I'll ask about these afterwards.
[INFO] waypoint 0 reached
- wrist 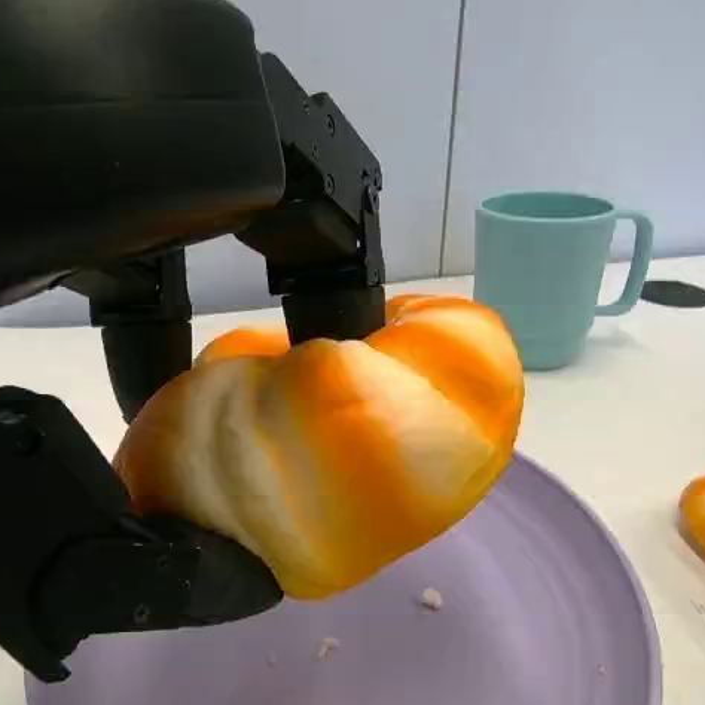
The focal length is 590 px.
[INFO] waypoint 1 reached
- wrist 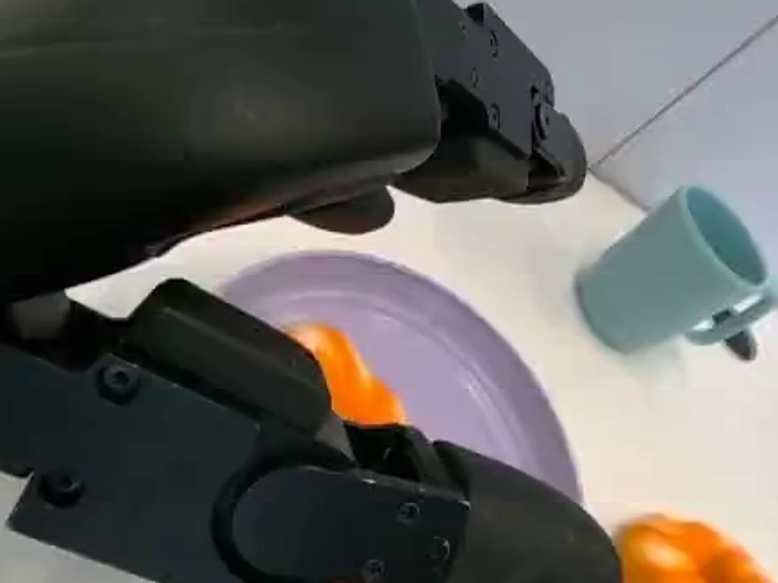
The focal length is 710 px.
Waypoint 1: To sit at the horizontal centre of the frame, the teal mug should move left.
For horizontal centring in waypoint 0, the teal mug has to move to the left.
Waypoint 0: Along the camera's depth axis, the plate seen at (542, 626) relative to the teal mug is closer.
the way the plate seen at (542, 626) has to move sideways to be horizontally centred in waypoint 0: left.
